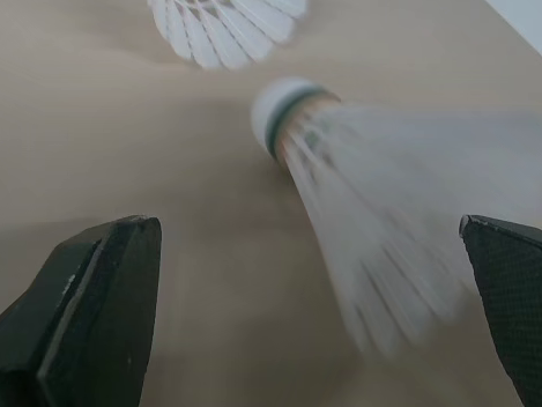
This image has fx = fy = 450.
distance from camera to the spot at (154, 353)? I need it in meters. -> 0.09 meters
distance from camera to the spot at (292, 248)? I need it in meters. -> 0.11 meters
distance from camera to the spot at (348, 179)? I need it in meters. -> 0.11 meters
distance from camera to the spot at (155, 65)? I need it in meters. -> 0.15 meters
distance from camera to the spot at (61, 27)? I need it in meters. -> 0.15 meters
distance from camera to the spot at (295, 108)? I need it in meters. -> 0.12 meters
